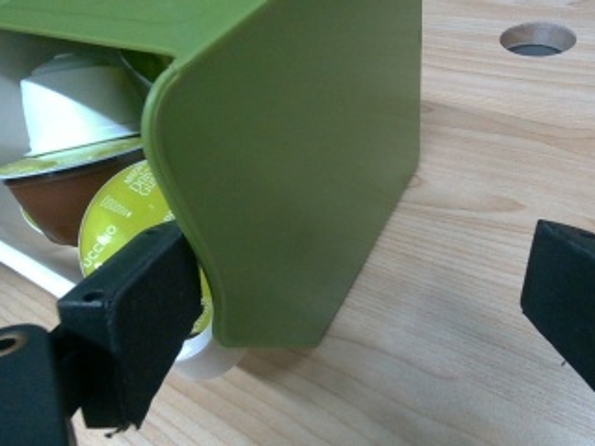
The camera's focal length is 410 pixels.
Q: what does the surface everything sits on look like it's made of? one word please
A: wood
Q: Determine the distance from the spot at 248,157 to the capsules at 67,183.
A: 6.8 cm
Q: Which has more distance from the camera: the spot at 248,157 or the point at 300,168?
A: The point at 300,168
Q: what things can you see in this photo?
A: there's a green and white holder, some coffee capsules, a table with a round hole, and black gripper fingers.
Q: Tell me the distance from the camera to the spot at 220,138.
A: 8.4 cm
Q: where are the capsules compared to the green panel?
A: they're to the left of the green panel, in and around the open holder.
